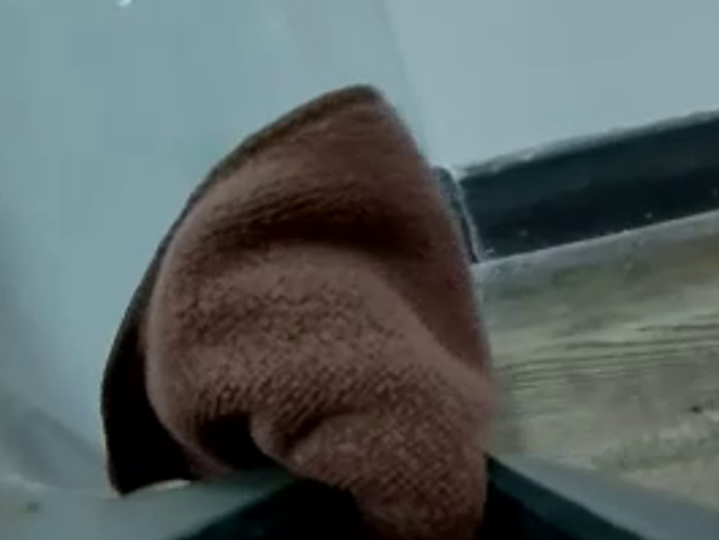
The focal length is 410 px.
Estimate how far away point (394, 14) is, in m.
0.333
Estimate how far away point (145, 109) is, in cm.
36.6
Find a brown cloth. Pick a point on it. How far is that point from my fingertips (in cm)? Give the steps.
Where the fingertips would meet: pixel (391, 435), depth ≈ 10.7 cm
Brown cloth: pixel (299, 326), depth ≈ 7.2 cm
Forward = object depth − fingertip depth = 7.2 − 10.7 = -3.5 cm
Right of the fingertips ≈ -1.4 cm
Down from the fingertips ≈ -3.8 cm
Distance = √(forward² + right² + down²) = √((-3.5)² + (-1.4)² + (-3.8)²) = 5.4 cm
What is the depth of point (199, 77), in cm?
35.7
